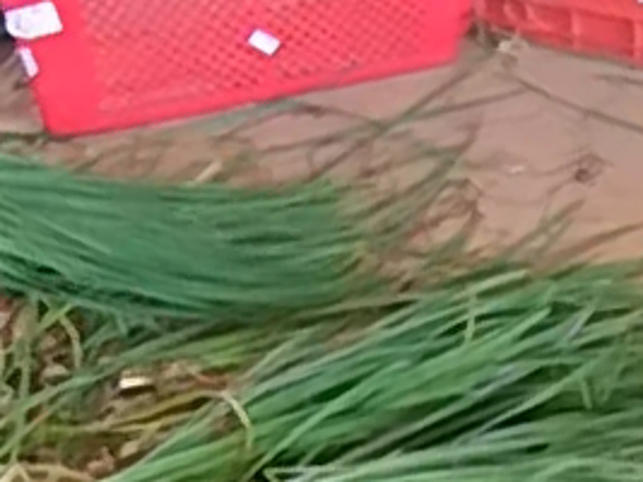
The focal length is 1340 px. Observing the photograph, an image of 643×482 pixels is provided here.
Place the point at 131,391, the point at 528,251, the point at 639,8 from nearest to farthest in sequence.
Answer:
1. the point at 131,391
2. the point at 528,251
3. the point at 639,8

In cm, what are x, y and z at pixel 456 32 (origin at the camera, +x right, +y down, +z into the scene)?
(18.0, -28.0, 178.4)

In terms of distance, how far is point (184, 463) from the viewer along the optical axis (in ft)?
3.665

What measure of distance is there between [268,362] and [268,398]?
59 mm

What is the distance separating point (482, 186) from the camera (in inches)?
58.90

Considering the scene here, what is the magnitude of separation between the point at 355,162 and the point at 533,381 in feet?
1.628

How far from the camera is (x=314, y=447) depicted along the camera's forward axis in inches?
43.99

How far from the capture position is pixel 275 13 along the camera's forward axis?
164.6 cm

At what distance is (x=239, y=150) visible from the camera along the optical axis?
1637mm

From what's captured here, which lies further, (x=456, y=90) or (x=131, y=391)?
(x=456, y=90)

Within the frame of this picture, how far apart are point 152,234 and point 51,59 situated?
0.350 metres

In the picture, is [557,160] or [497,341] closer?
[497,341]

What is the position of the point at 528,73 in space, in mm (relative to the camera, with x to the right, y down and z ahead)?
(263, -213, 1689)

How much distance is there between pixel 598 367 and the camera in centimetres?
116.2

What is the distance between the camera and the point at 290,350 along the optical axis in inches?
47.91

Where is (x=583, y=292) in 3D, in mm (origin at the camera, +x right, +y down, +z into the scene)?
(243, 49, 1236)

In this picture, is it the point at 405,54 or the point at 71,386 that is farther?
the point at 405,54

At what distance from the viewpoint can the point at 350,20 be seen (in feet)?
5.501

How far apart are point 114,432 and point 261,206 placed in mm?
335

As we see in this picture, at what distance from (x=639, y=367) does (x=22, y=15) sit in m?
0.855

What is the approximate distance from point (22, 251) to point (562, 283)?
546 millimetres

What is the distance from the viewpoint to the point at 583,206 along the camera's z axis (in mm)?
1442

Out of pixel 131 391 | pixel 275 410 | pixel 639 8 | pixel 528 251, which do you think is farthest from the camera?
pixel 639 8
